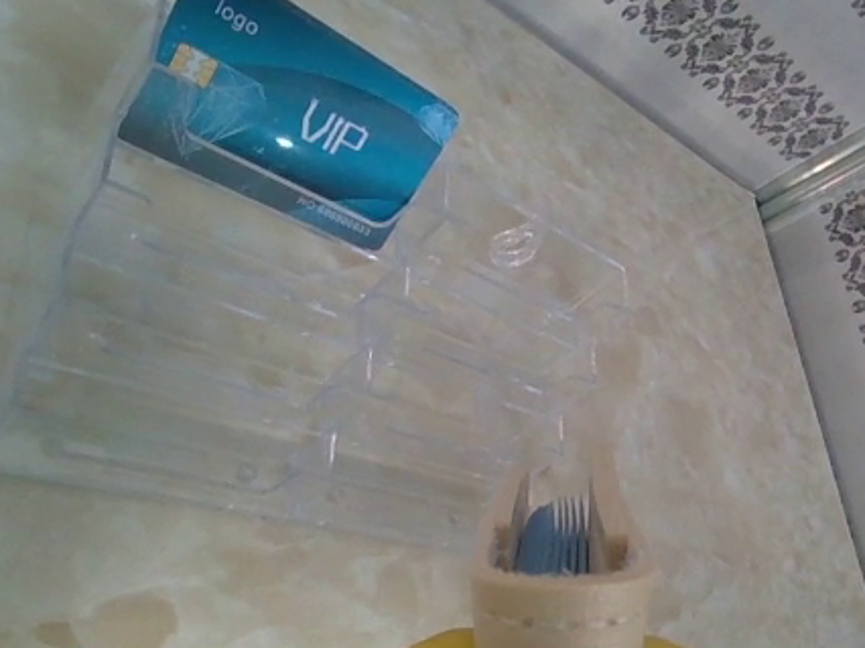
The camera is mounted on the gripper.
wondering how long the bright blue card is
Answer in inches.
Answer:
approx. 3.4 inches
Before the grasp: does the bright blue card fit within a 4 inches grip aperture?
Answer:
yes
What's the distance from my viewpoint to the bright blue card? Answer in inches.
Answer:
approx. 9.3 inches
